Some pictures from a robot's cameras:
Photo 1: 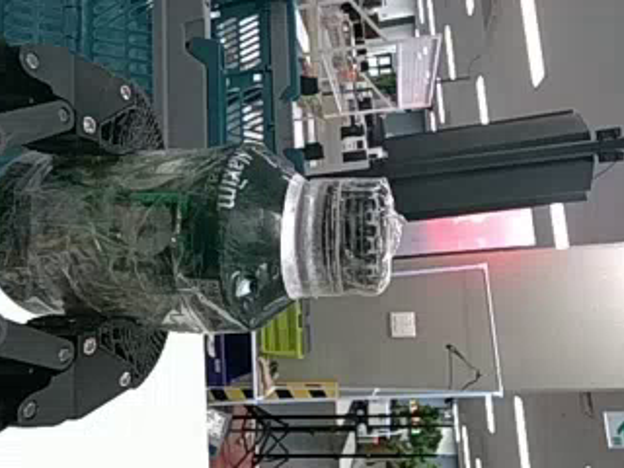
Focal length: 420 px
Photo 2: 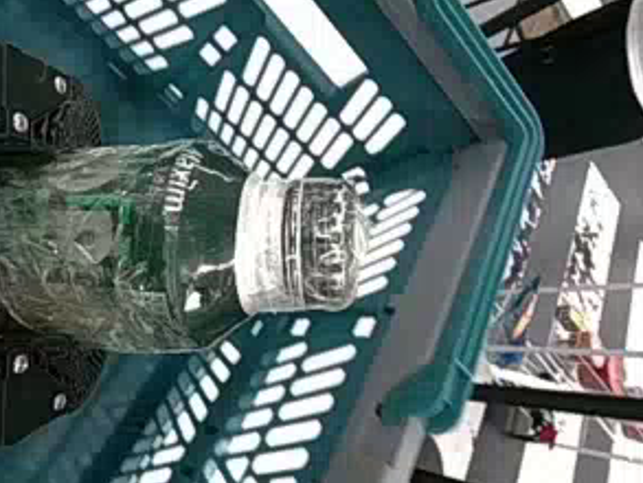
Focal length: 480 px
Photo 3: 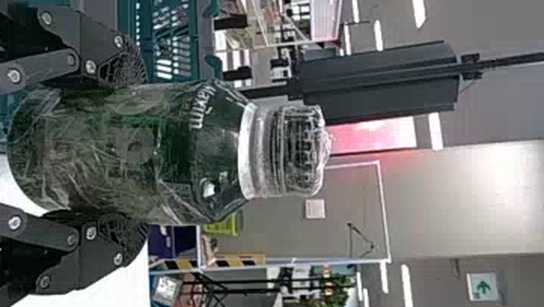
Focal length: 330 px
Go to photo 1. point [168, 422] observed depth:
0.70 m
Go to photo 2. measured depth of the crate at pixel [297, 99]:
0.32 m
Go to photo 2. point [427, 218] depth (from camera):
0.27 m
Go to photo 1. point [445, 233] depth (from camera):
2.31 m
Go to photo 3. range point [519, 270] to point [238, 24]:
2.75 m
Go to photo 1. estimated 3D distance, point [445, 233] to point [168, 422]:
1.91 m
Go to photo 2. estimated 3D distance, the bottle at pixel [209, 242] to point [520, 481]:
2.37 m
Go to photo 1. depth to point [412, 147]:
1.62 m
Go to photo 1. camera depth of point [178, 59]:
0.35 m
